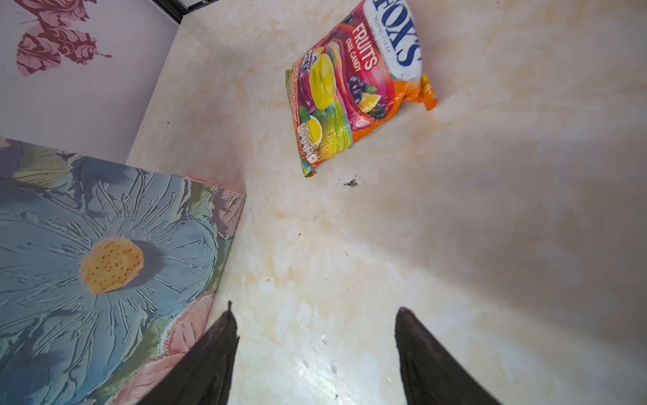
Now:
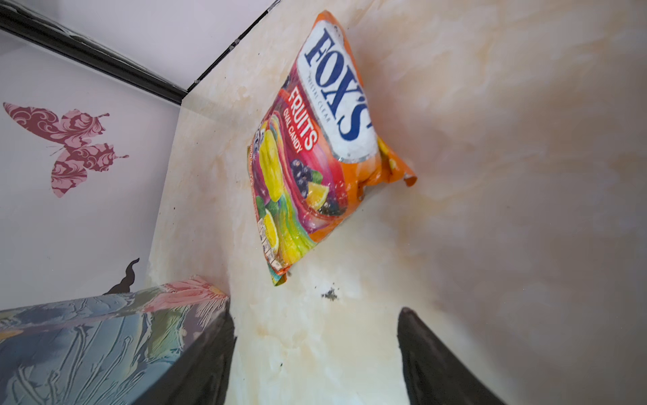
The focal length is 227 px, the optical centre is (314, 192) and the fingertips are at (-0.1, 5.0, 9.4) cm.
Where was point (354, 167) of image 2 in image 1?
[404, 84]
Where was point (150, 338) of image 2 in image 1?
[190, 200]
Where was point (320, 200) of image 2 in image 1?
[371, 105]
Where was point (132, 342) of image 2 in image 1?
[177, 196]
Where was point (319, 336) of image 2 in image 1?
[338, 210]
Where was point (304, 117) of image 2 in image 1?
[367, 46]
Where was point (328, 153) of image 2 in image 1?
[384, 73]
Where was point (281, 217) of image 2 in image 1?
[329, 119]
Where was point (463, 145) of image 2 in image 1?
[465, 91]
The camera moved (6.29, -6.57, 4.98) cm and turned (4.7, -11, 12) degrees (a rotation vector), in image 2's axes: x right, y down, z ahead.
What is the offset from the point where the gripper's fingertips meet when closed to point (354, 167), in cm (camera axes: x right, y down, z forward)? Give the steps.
Same point in image 1: (404, 84)
Lens distortion: small
With the camera's turn undone = (404, 84) rotated by (-4.7, 11, -12) degrees = (429, 76)
Shift in y = 76 - 167 = -91 px
Pixels from centre = 76 - 192 = -116 px
Depth = (focal length * move down - pixels from centre * move ahead) / shift = (227 * (-6.57) - (-116) * 4.98) / (-91) = (-1491.39 - (-577.68)) / (-91) = -913.71 / (-91) = 10.0 cm
Right of the camera = (x - centre x) * depth / focal length = (354 - 314) * 10.0 / 227 = 1.8 cm
Down from the camera = (y - centre y) * depth / focal length = (167 - 192) * 10.0 / 227 = -1.1 cm
From the fingertips = (right, down, depth) - fingertips = (1.8, -1.1, 10.0) - (-0.1, 5.0, 9.4) = (1.9, -6.1, 0.6) cm
Between the fingers? no
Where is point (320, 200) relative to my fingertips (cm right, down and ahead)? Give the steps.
Same point in image 1: (371, 105)
Lens distortion: small, but non-square pixels can throw off triangulation
Depth ≈ 12.4 cm
Right of the camera = (x - centre x) * depth / focal length = (320 - 314) * 12.4 / 227 = 0.3 cm
Down from the camera = (y - centre y) * depth / focal length = (200 - 192) * 12.4 / 227 = 0.4 cm
From the fingertips = (right, down, depth) - fingertips = (0.3, 0.4, 12.4) - (-0.1, 5.0, 9.4) = (0.4, -4.6, 3.0) cm
Between the fingers? no
